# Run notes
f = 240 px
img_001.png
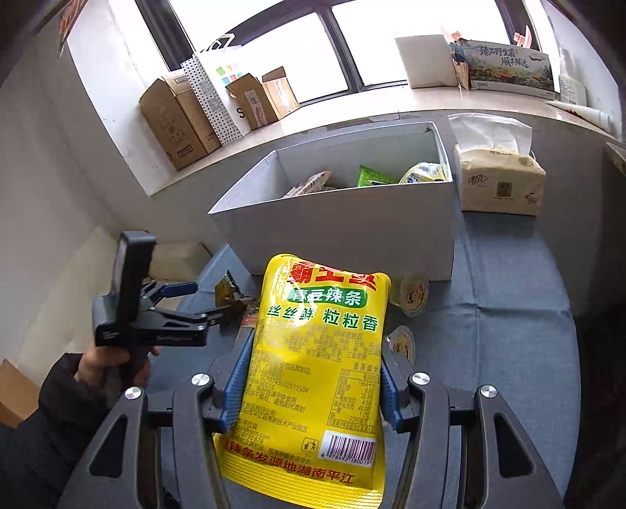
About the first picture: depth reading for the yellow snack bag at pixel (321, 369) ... 8.6 centimetres
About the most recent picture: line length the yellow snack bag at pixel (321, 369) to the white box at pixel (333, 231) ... 17.4 centimetres
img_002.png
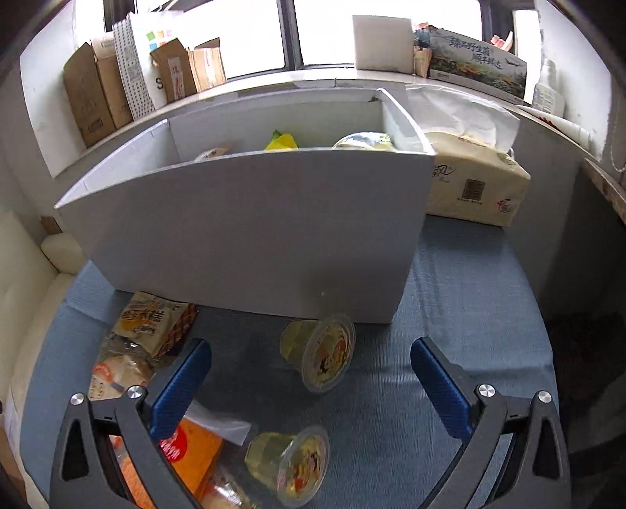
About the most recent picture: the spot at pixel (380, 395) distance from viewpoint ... 12.8 centimetres
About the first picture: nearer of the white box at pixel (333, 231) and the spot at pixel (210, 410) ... the spot at pixel (210, 410)
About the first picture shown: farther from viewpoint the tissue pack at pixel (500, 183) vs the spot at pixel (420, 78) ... the spot at pixel (420, 78)
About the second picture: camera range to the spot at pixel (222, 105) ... 23.0 centimetres
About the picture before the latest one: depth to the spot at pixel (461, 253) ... 24.9 centimetres
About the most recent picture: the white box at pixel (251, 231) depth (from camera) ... 11.1 centimetres
